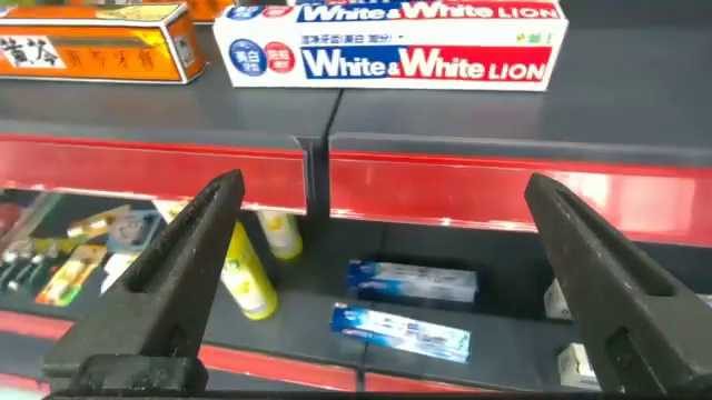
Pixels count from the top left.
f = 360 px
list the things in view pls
Black gripper jaws, dark shelves with red edging, a White & White box, an orange box, blue and white boxes, yellow bottles and some small packaged items.
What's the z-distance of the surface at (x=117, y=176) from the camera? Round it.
23 cm
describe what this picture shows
A two-jaw black gripper is facing dark store-style shelves with red edges, holding toothpaste boxes, yellow bottles and other small packaged goods.
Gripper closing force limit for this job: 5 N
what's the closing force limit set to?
The closing force limit is 5 N.
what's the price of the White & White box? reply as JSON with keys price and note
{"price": null, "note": "can't tell from the photo"}
